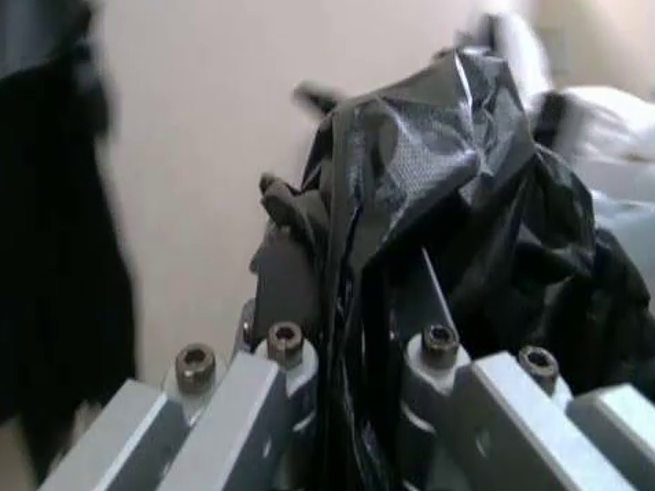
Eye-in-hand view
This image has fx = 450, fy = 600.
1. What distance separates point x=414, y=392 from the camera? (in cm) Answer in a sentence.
From the lens, point x=414, y=392 is about 9.0cm away.
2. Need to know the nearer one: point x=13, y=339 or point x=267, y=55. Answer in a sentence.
Of point x=13, y=339 and point x=267, y=55, the lower depth value goes to point x=13, y=339.
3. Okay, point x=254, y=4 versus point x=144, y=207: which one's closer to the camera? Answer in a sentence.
Comparing point x=254, y=4 with point x=144, y=207, the nearer to the camera is point x=144, y=207.
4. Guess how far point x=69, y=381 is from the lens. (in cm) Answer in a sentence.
Point x=69, y=381 sits 35.0cm from the camera.
